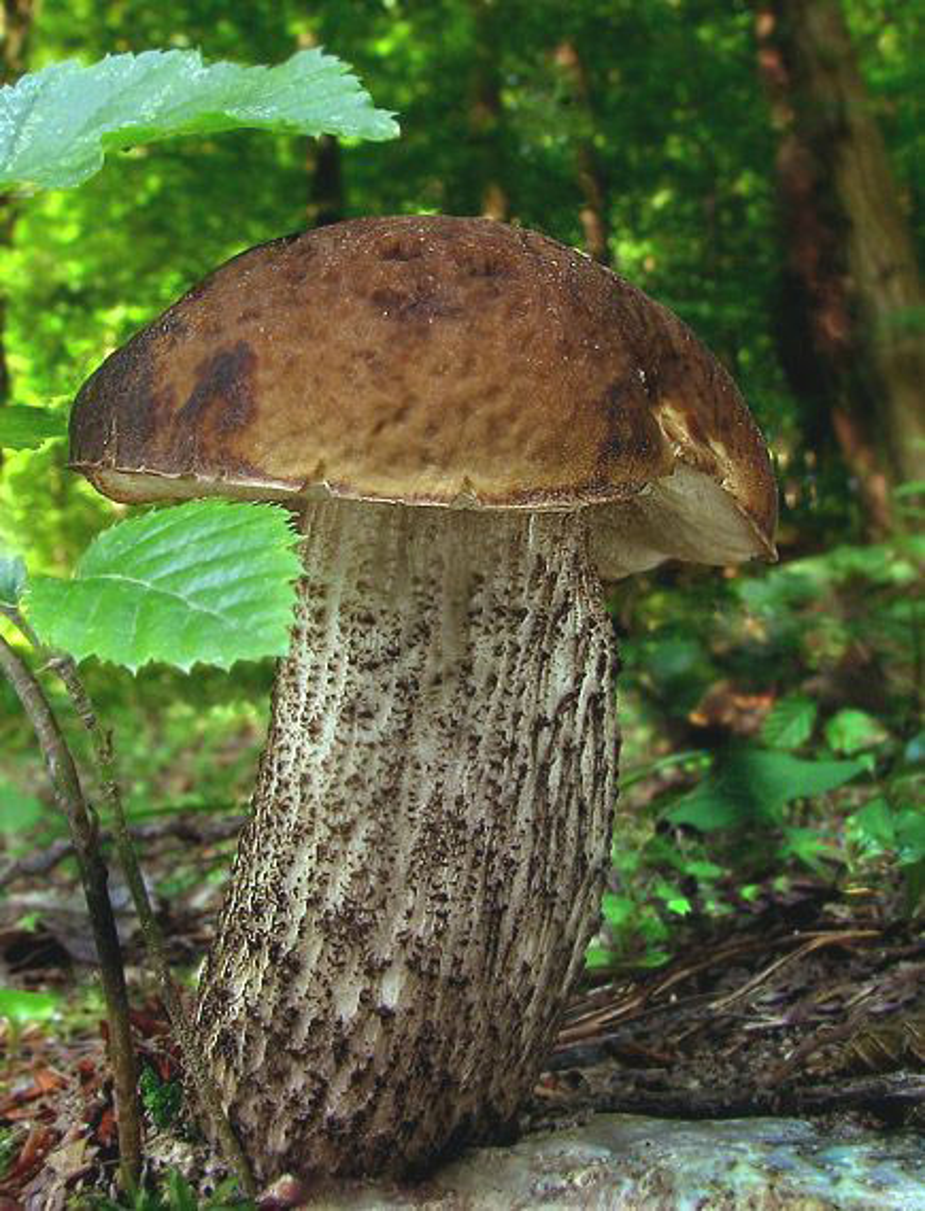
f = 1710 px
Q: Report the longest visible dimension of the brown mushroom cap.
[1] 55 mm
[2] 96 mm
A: 2
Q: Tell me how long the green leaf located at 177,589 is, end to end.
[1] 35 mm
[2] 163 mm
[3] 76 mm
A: 1
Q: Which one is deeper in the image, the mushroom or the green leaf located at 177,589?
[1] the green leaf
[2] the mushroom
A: 2
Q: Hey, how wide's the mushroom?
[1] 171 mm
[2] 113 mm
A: 2
